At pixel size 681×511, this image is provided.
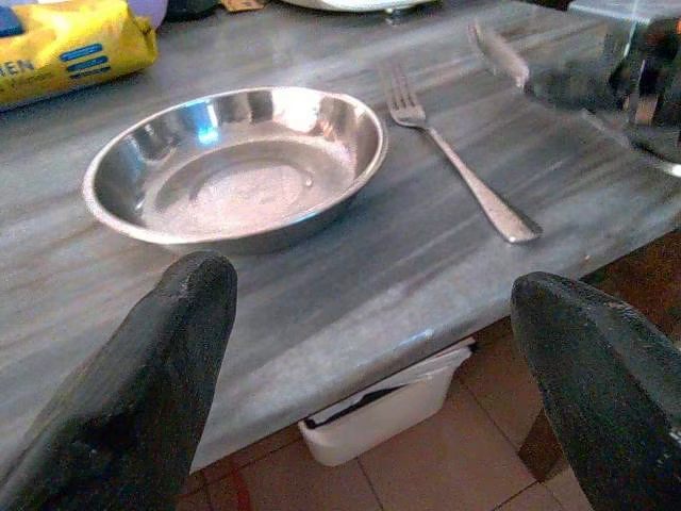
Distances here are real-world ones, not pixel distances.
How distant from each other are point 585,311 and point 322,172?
0.195 m

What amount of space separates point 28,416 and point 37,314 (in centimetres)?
5.4

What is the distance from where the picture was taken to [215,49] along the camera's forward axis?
0.460 metres

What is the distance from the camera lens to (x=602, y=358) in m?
0.070

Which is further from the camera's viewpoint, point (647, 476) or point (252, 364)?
point (252, 364)

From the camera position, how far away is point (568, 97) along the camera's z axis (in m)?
0.234

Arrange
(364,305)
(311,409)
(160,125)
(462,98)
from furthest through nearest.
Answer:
1. (462,98)
2. (160,125)
3. (364,305)
4. (311,409)

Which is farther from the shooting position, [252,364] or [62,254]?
[62,254]

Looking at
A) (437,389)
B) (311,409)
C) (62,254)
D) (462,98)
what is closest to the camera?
(311,409)

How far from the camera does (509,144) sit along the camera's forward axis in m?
0.268

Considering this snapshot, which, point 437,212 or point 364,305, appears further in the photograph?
point 437,212

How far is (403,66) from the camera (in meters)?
0.376

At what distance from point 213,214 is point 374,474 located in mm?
745

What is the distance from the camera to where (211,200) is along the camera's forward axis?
9.69 inches

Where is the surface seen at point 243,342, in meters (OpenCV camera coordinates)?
(-0.041, 0.035, 0.178)

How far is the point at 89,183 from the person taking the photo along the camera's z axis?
0.712 feet

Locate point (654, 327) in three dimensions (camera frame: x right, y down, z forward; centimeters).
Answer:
(5.2, 1.2, 7.2)

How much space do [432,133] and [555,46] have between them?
0.657ft

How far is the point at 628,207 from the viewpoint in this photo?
0.217 meters

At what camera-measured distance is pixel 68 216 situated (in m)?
0.250

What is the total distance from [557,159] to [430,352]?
0.493ft

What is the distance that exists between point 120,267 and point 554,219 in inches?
8.56

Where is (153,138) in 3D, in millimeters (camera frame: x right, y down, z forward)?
(-113, -71, 260)
